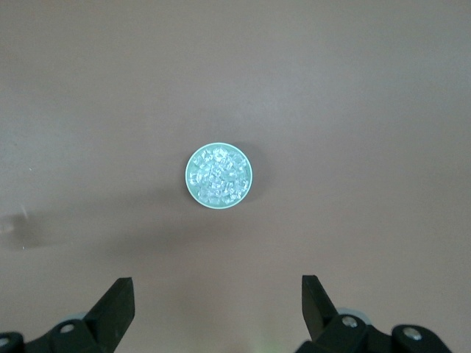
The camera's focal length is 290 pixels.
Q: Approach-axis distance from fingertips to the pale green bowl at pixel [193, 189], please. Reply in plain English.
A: The approach-axis offset between the TCP and the pale green bowl at pixel [193, 189] is 41.7 cm.
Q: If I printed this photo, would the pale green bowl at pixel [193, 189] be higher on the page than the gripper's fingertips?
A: Yes.
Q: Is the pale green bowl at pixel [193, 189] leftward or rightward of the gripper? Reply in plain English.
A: To grasp the pale green bowl at pixel [193, 189], the jaws have to slide left.
